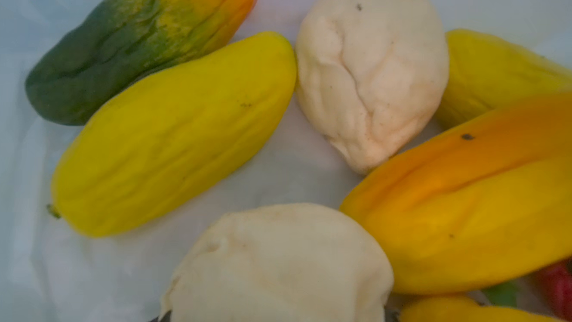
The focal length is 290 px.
Prompt: Is the sign of range_to(the pale cream bumpy fruit near (261, 302)) minus range_to(the yellow fruit near (172, 136)) positive or negative?
Response: negative

Prompt: If the pale cream bumpy fruit near (261, 302) had been mistakenly moved to exactly where the yellow fruit near (172, 136) is, which way would it need to go back in the image, right or left?
Response: right

Prompt: Told to pick the object farther left in the photo, which should the robot choose: the pale cream bumpy fruit near (261, 302) or the yellow fruit near (172, 136)?
Response: the yellow fruit

Prompt: Flicking between left and right images of a stereo camera here, which would appear to jump less: the yellow fruit near (172, 136) or the pale cream bumpy fruit near (261, 302)?
Response: the yellow fruit

